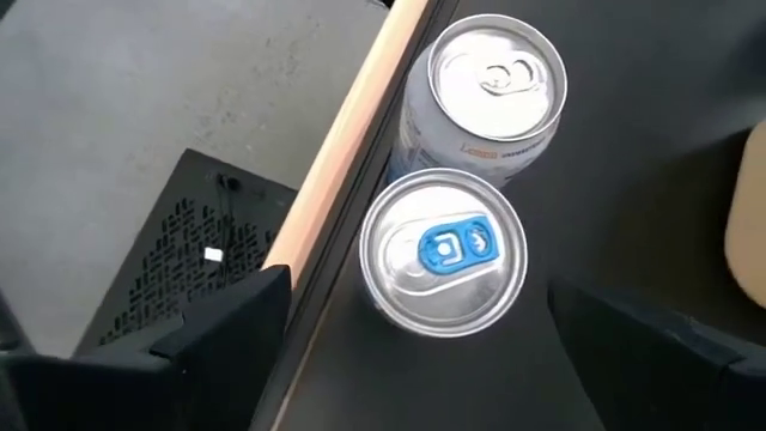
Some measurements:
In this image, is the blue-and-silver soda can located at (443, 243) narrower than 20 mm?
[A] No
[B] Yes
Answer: A
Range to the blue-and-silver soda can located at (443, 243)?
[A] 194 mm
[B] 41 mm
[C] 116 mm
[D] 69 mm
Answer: C
